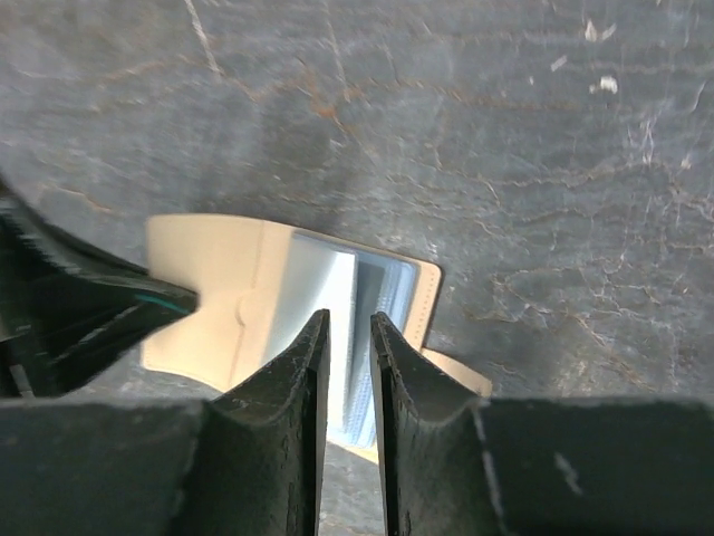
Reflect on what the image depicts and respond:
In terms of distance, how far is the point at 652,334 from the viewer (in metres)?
0.180

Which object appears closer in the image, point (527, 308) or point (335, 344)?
point (527, 308)

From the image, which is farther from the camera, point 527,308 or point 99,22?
point 99,22

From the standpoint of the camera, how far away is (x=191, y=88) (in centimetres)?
27.3

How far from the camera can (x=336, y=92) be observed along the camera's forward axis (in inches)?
9.29

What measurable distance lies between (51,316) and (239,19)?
196 millimetres

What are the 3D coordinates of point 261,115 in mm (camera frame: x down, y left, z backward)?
(-89, 54, -253)

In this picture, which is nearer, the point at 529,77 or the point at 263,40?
the point at 529,77

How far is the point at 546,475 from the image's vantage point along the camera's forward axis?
0.100ft

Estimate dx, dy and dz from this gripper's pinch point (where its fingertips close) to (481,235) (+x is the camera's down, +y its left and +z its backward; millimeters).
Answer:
(-34, -62, -57)

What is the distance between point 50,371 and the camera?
0.602 ft

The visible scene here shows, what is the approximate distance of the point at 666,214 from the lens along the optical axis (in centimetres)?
17.9

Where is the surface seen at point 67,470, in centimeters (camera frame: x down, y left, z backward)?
(1.4, 2.1, -3.1)

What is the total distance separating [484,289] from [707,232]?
0.295ft

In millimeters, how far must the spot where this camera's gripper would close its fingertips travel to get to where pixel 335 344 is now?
76

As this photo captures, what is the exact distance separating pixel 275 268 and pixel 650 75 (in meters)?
0.196

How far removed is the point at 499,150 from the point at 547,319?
8.1cm

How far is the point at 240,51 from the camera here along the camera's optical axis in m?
0.260

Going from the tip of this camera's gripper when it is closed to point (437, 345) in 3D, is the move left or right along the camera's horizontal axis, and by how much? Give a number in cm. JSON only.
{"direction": "right", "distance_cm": 4.2}

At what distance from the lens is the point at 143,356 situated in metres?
0.260

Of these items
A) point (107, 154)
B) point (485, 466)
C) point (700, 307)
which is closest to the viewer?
point (485, 466)

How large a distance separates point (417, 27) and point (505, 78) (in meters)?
0.054

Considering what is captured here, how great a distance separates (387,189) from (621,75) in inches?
4.46

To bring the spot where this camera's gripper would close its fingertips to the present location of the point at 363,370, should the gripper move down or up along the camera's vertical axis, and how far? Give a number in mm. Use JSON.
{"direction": "down", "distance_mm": 32}

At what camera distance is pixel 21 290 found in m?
0.163

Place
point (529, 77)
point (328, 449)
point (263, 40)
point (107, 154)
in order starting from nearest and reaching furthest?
point (529, 77) → point (328, 449) → point (263, 40) → point (107, 154)

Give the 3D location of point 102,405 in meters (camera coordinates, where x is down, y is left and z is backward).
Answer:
(0.011, 0.020, -0.034)
